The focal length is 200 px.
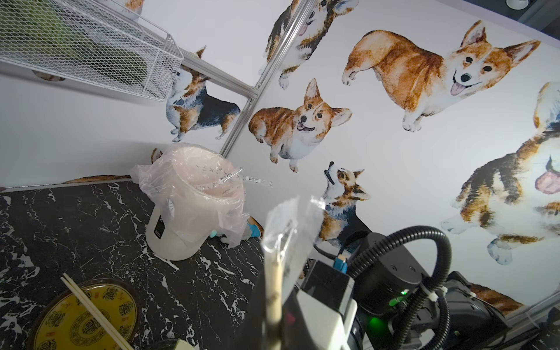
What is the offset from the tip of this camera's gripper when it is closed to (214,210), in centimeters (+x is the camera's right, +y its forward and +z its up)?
(-12.7, 32.4, -2.8)

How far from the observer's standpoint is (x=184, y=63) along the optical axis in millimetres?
543

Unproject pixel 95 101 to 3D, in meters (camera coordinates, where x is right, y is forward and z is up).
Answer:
(-0.443, 0.485, 0.162)

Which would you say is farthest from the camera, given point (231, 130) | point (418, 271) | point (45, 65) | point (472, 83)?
point (231, 130)

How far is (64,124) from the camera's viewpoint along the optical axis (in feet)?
1.531

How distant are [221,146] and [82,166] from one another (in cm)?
48.7

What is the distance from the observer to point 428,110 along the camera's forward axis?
0.578 m

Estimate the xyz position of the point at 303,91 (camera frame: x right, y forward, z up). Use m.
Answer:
(0.114, 0.768, 0.293)

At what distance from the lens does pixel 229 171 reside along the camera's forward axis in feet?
1.832

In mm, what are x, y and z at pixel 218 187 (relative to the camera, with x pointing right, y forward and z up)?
(-143, 509, -40)

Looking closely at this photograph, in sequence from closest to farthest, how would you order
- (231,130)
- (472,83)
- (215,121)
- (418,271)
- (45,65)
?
(418,271), (45,65), (472,83), (215,121), (231,130)

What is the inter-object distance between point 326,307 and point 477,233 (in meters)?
0.669

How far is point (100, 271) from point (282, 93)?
2.480ft

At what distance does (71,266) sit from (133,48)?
0.426 m

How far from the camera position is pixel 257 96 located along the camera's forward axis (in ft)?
2.788

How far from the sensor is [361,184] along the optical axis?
2.210ft

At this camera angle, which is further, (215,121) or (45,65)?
(215,121)

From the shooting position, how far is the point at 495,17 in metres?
0.504

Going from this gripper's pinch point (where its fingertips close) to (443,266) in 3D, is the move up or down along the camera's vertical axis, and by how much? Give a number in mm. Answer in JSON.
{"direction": "down", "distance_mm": 28}

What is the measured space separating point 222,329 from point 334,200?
497 millimetres

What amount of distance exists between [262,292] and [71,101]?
632mm

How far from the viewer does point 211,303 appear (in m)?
0.502

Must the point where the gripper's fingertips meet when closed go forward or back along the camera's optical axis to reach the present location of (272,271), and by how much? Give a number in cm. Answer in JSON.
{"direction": "back", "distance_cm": 2.4}

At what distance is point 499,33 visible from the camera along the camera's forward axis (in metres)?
0.502

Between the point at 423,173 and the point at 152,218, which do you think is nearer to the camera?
the point at 152,218

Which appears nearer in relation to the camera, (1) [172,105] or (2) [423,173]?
(2) [423,173]

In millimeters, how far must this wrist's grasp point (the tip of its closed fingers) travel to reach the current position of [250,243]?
697
